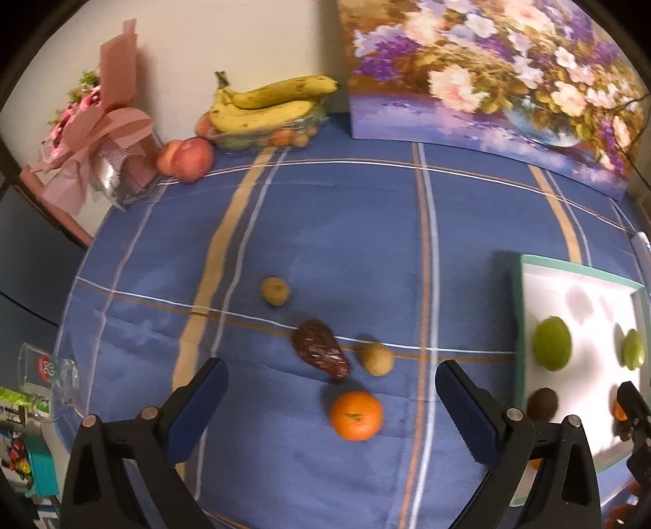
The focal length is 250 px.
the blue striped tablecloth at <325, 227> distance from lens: 26.2 centimetres
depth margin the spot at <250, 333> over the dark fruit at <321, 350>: 3.8 centimetres
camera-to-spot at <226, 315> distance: 23.6 centimetres
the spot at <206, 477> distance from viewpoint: 16.7 centimetres
